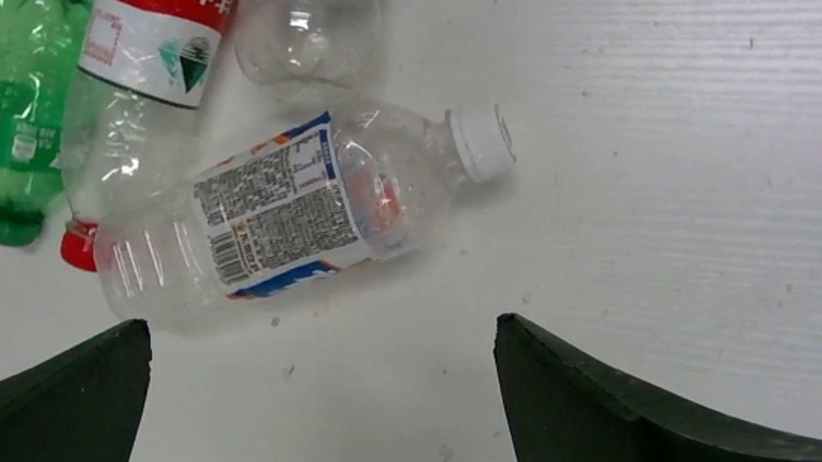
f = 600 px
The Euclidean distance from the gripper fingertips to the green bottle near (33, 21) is 26.0 cm.
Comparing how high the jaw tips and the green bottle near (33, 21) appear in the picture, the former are lower.
